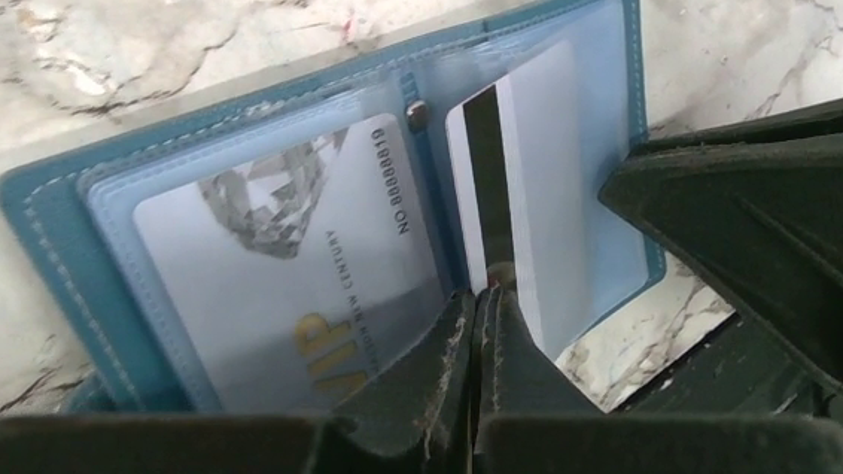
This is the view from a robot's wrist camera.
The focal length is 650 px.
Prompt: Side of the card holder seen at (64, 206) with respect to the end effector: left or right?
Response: Left, as far as I can tell.

